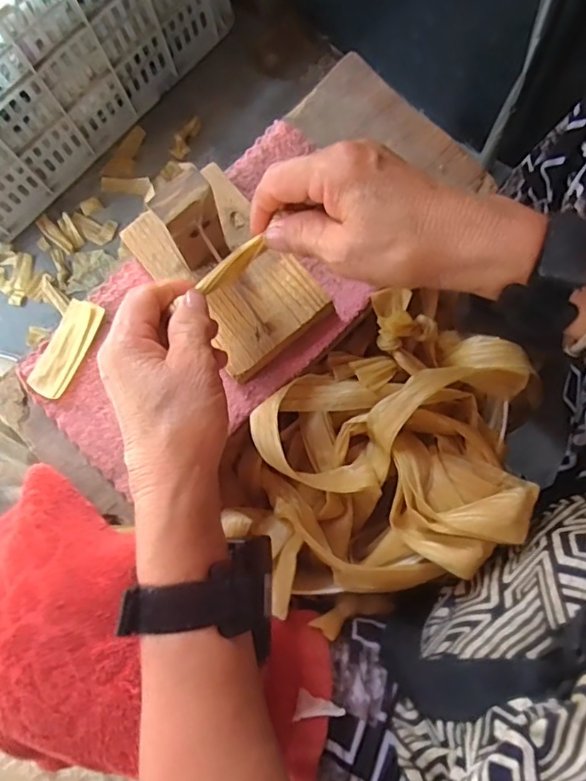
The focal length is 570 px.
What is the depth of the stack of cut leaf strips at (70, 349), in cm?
42.0
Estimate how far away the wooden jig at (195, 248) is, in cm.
36.3
